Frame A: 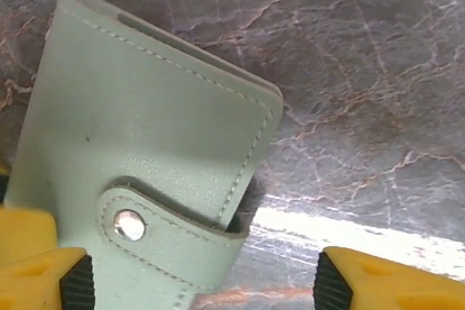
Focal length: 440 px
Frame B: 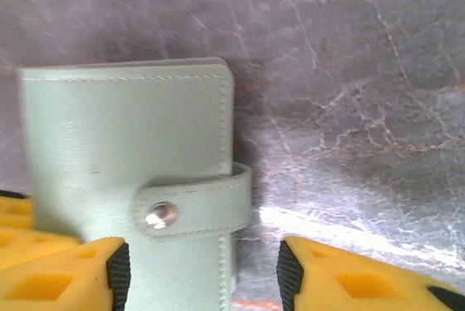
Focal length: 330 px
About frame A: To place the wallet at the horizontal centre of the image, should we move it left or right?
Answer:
right
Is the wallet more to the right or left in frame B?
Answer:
left
